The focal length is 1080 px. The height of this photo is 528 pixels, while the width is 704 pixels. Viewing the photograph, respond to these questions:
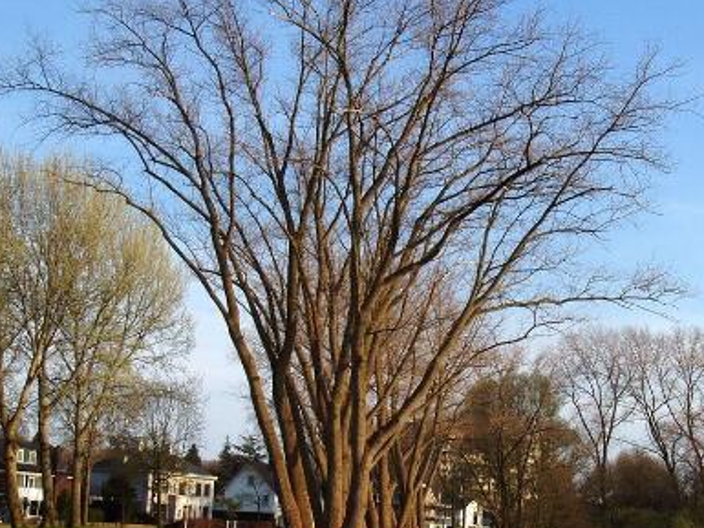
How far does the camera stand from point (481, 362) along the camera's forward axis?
126 ft

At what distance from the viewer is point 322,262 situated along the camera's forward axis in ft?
89.4

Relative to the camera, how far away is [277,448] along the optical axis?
25.6 m

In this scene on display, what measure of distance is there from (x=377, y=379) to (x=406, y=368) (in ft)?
11.4

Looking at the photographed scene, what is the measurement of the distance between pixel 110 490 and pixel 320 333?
5572 centimetres

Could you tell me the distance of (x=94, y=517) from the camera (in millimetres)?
74574

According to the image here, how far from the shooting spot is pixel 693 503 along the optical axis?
62.7 meters

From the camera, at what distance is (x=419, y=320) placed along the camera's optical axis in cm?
3187

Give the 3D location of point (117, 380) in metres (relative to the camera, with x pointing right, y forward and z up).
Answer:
(-9.11, 42.05, -4.56)

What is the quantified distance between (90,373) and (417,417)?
12.7 m

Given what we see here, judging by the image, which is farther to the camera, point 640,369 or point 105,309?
point 640,369

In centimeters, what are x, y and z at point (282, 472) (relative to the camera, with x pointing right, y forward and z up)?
(-167, 2584, -502)

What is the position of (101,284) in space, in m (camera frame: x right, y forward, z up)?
(-9.48, 41.04, -0.77)

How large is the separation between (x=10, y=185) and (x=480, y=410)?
23.6 meters

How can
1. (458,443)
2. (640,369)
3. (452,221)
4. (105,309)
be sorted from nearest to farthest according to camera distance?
(452,221)
(105,309)
(458,443)
(640,369)

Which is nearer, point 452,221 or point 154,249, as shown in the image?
point 452,221

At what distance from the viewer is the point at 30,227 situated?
127 ft

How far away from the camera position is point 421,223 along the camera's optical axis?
25.2 m

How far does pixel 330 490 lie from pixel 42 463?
21.1 metres

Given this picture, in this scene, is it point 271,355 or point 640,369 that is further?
point 640,369

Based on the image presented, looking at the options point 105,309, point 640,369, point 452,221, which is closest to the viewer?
point 452,221

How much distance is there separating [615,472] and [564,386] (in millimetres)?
13171

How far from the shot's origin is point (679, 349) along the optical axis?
69.1m
